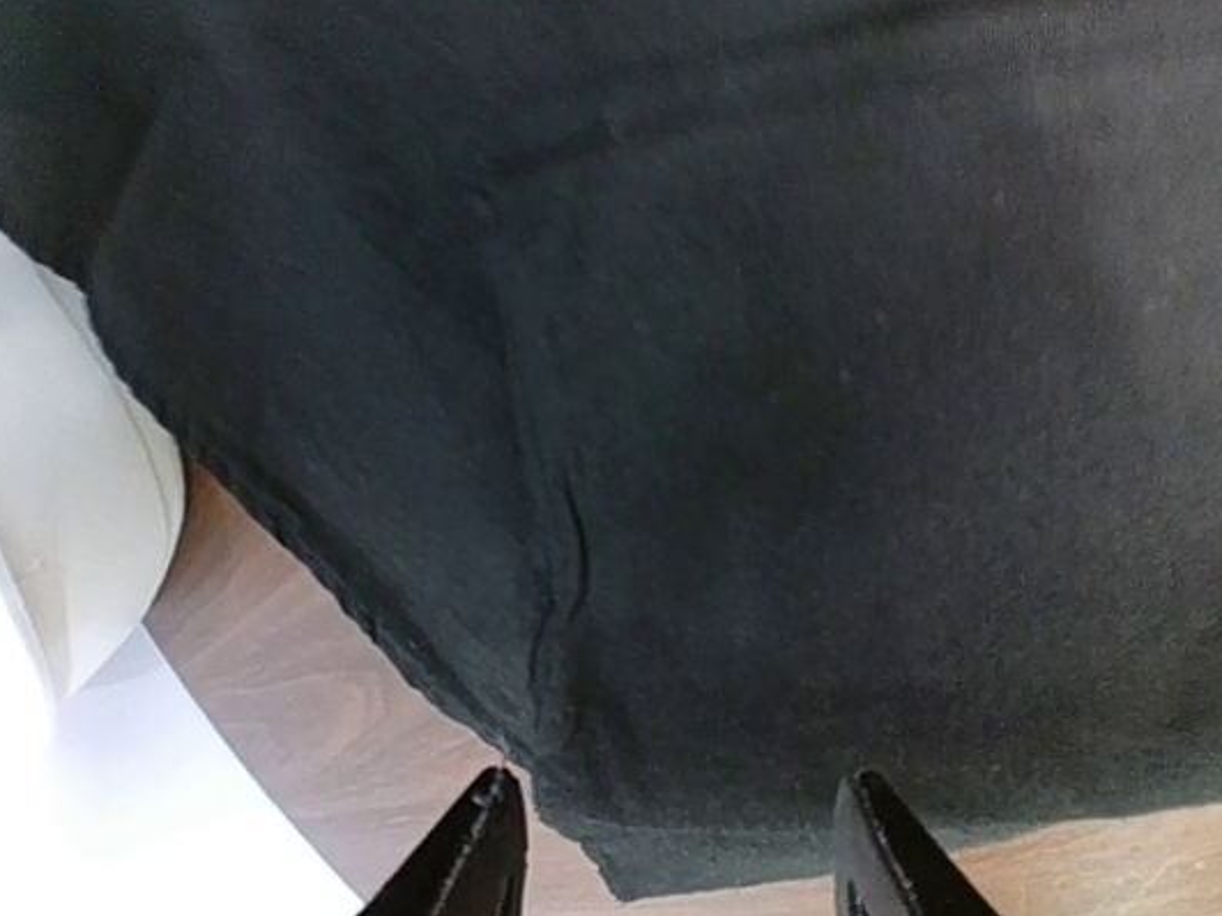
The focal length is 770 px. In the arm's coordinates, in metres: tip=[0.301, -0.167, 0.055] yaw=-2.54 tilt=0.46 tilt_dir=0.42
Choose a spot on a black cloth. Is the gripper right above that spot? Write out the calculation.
Black cloth: pixel (776, 291)
Where the gripper would land: (750, 700)
Gap right in the picture ≈ -0.001 m
Gap up in the picture ≈ 0.062 m
Picture right, in the arm's axes = (cos(yaw), sin(yaw)) = (cos(-2.54), sin(-2.54)) = (-0.824, -0.566)
Picture up, in the arm's axes = (-sin(yaw), cos(yaw)) = (0.566, -0.824)
Move = gap right × picture right + gap up × picture up = -0.001 × (-0.824, -0.566) + 0.062 × (0.566, -0.824) = (0.036, -0.051) m
New position = tip + move = (0.301, -0.167) + (0.036, -0.051) = (0.337, -0.218) m
Distance to move = √(0.036² + (-0.051)²) = 0.062 m
Lined up (within 0.02 m)? 0.062 ≥ 0.02, so no
